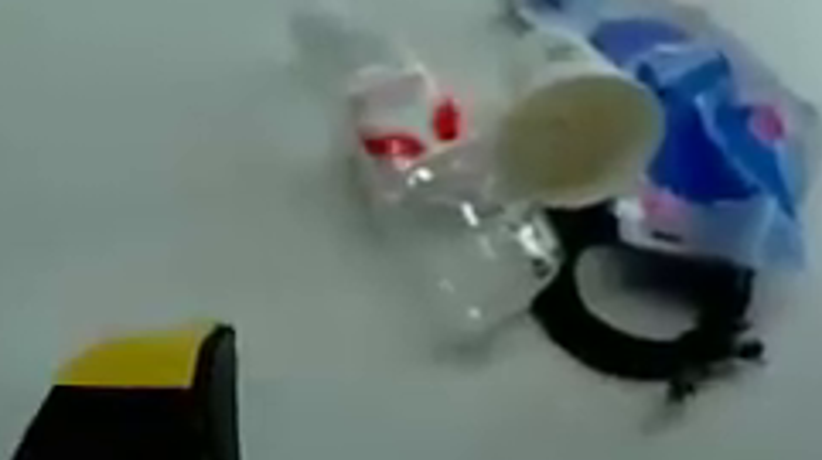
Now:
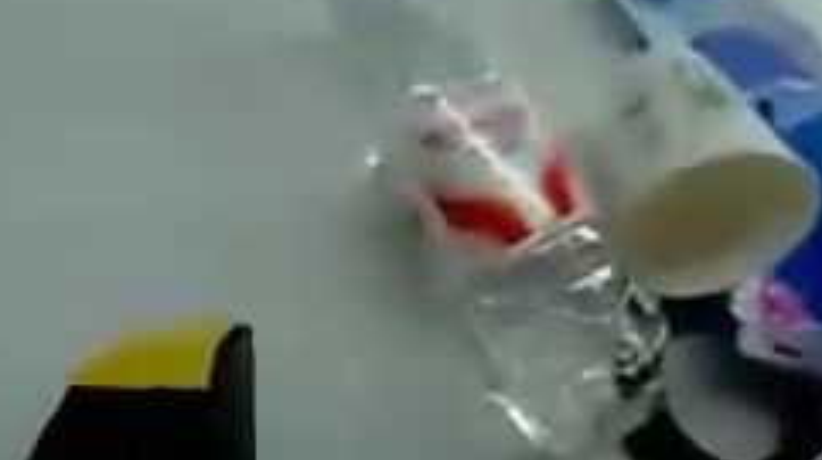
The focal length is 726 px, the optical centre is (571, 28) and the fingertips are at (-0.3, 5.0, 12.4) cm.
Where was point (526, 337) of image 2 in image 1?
[452, 254]
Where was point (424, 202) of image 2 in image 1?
[354, 149]
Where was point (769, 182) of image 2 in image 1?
[604, 98]
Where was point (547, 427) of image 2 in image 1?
[476, 319]
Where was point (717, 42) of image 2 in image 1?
[612, 30]
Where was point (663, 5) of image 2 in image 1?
[560, 11]
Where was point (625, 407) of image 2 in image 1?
[542, 299]
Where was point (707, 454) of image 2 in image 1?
[622, 333]
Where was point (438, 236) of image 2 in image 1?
[373, 182]
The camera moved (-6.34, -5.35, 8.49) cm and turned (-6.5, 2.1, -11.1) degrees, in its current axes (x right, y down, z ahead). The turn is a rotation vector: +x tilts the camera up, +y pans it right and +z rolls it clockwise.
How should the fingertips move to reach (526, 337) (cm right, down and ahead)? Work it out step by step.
In image 1: (452, 254)
Lens distortion: noticeable, but triangulation still works here
With the camera's turn undone = (452, 254) rotated by (6.5, -2.1, 11.1) degrees = (395, 139)
Shift in y = 139 - 337 = -198 px
Pixels from centre = 139 - 28 = 111 px
Depth = (focal length × move down - pixels from centre × move ahead) / shift = (726 × (-5.35) - 111 × 8.49) / (-198) = (-3884.1 - 942.39) / (-198) = -4826.49 / (-198) = 24.4 cm
Right of the camera ≈ -1.6 cm
Down from the camera ≈ 11.1 cm
From the fingertips = (right, down, depth) - fingertips = (-1.6, 11.1, 24.4) - (-0.3, 5.0, 12.4) = (-1.3, 6.1, 12.0) cm
If I closed now, would that point be between the fingertips? no
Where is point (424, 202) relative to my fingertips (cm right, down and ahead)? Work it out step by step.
In image 1: (354, 149)
Lens distortion: small
With the camera's turn undone = (354, 149) rotated by (6.5, -2.1, 11.1) degrees = (315, 20)
Shift in y = 20 - 202 = -182 px
Pixels from centre = 20 - 28 = -8 px
Depth = (focal length × move down - pixels from centre × move ahead) / shift = (726 × (-5.35) - (-8) × 8.49) / (-182) = (-3884.1 - (-67.92)) / (-182) = -3816.18 / (-182) = 21.0 cm
Right of the camera ≈ -4.4 cm
Down from the camera ≈ 5.2 cm
From the fingertips = (right, down, depth) - fingertips = (-4.4, 5.2, 21.0) - (-0.3, 5.0, 12.4) = (-4.1, 0.2, 8.6) cm
If I closed now, would that point be between the fingertips? no
